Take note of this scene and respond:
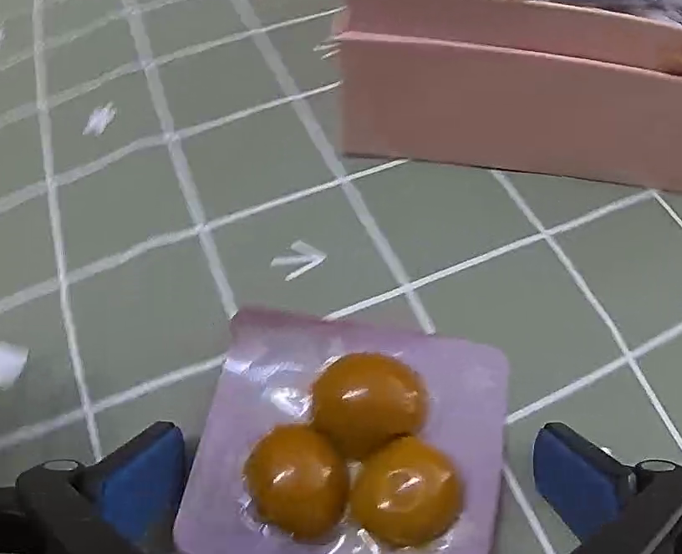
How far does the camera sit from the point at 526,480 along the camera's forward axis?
15.7 cm

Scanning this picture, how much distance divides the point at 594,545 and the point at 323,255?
0.465 ft

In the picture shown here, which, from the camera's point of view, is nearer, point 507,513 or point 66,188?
point 507,513

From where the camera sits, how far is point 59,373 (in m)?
0.18

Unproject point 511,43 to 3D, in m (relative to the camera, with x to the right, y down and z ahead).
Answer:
(0.051, -0.072, 0.176)

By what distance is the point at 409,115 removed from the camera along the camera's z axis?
8.05 inches

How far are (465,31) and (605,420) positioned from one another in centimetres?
12.2

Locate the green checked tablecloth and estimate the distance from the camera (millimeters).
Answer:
(180, 187), 217 millimeters

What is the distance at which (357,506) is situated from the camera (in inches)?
5.28

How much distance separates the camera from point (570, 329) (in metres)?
0.18

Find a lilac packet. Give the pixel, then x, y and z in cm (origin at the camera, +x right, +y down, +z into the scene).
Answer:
[348,456], at (0.1, 4.0, 13.5)

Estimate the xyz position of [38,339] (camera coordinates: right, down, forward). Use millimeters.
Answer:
(-98, 20, 184)

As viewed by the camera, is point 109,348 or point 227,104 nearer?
point 109,348

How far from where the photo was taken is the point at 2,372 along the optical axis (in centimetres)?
17.8

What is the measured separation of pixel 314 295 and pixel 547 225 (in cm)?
8.2

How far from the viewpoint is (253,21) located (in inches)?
10.73

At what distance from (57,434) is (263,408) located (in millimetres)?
65

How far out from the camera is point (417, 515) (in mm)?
130

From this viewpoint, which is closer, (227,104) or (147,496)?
(147,496)

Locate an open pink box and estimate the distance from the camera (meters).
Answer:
(598, 121), 0.192 meters
